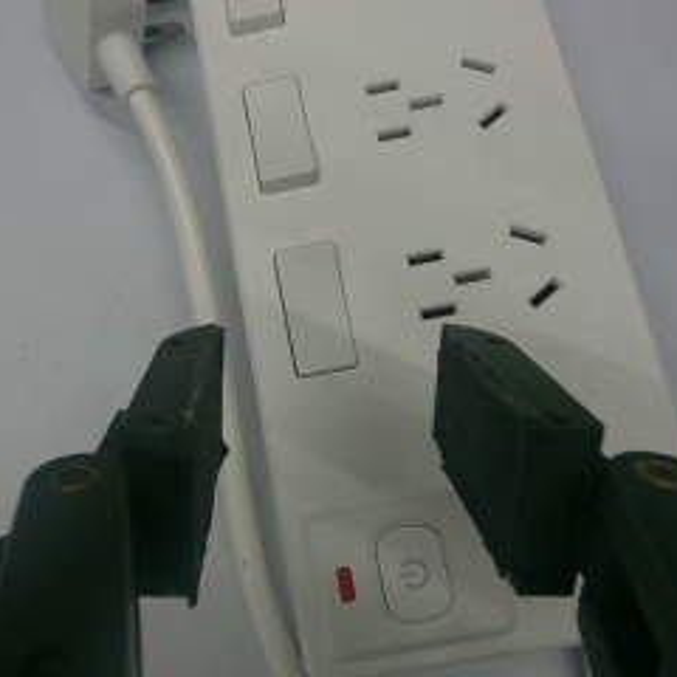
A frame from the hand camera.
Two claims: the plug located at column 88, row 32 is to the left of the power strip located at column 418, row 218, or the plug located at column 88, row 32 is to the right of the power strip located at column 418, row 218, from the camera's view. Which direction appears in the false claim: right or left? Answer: Right.
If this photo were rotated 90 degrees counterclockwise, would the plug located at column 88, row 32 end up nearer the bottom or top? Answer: Bottom.
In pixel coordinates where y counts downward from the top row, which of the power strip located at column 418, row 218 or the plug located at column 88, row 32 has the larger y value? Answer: The power strip.
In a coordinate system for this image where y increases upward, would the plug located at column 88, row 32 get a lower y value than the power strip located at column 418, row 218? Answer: No.
